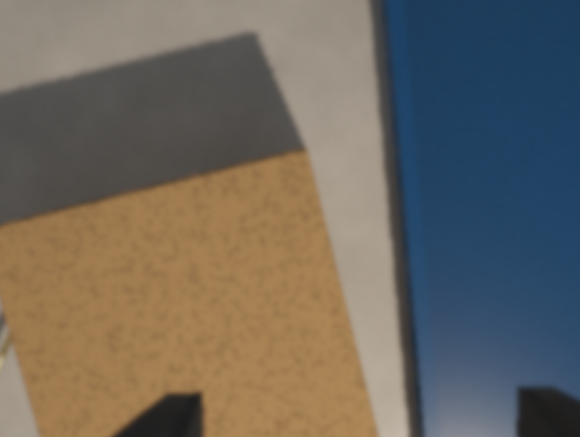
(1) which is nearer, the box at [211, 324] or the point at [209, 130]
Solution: the box at [211, 324]
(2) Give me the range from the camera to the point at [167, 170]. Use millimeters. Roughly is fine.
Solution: 317 millimeters
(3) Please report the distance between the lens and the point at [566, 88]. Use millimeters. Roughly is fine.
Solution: 309 millimeters
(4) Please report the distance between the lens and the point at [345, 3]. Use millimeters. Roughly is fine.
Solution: 309 millimeters
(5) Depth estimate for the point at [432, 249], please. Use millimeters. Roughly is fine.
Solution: 317 millimeters
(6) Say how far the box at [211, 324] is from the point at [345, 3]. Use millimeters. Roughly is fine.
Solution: 145 millimeters
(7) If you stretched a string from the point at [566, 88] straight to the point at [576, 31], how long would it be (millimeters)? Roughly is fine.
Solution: 25 millimeters
